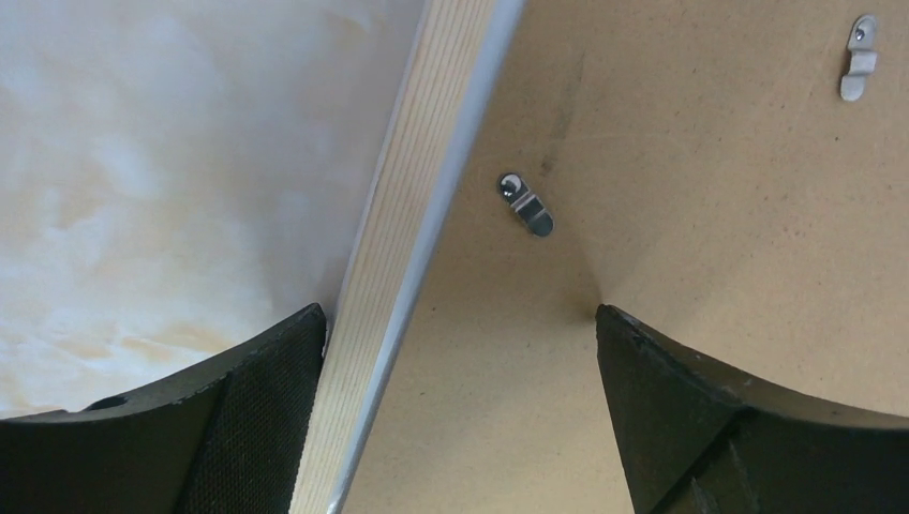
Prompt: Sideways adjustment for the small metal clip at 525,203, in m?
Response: Close to 0.020 metres to the right.

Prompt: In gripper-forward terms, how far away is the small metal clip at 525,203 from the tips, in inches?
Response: The small metal clip at 525,203 is 0.9 inches ahead.

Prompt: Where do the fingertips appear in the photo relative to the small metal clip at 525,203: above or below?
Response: In the photo, the fingertips are below the small metal clip at 525,203.

